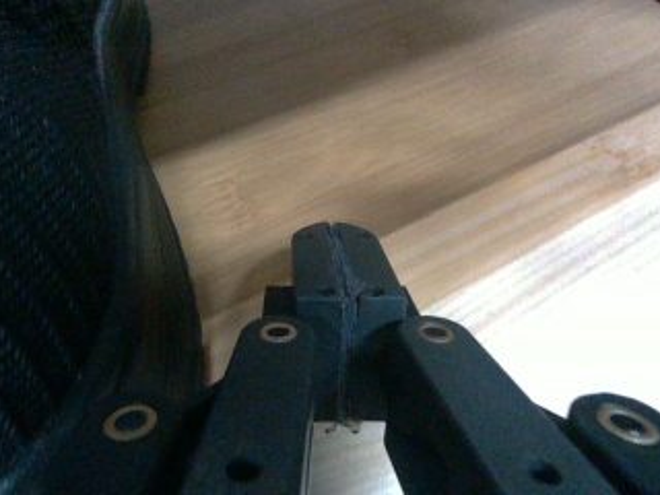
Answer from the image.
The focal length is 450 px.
camera-to-surface at x=180, y=370 distance: 8 cm.
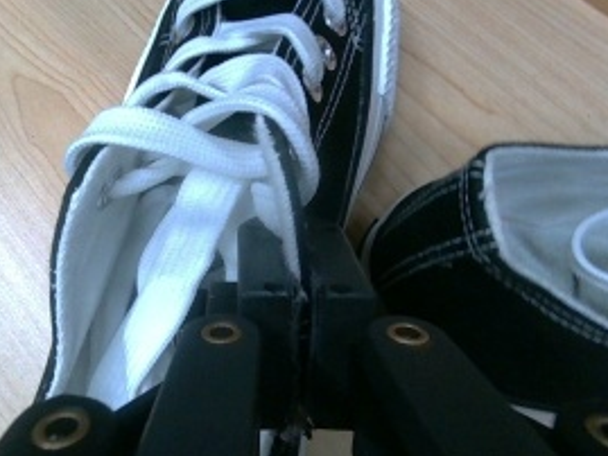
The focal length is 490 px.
camera-to-surface at x=417, y=371 distance: 7 cm.
